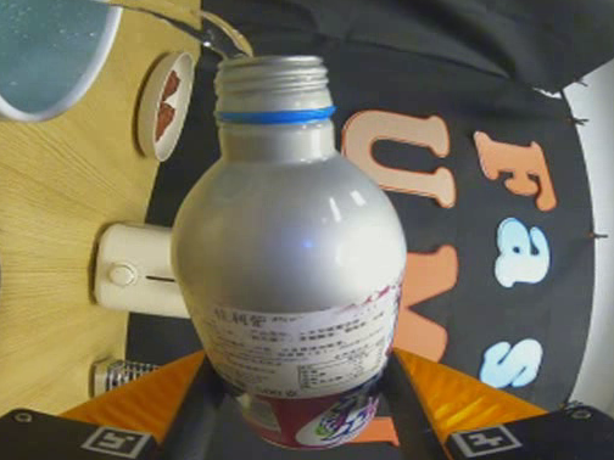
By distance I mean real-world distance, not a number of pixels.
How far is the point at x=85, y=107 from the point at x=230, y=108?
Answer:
32.9 cm
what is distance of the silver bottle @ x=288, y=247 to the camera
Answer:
8.8 cm from the camera.
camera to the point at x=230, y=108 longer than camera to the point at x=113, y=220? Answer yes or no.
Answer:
No
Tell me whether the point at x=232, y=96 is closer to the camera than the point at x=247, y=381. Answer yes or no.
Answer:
Yes
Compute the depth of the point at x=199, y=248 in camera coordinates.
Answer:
9.5 cm, roughly.
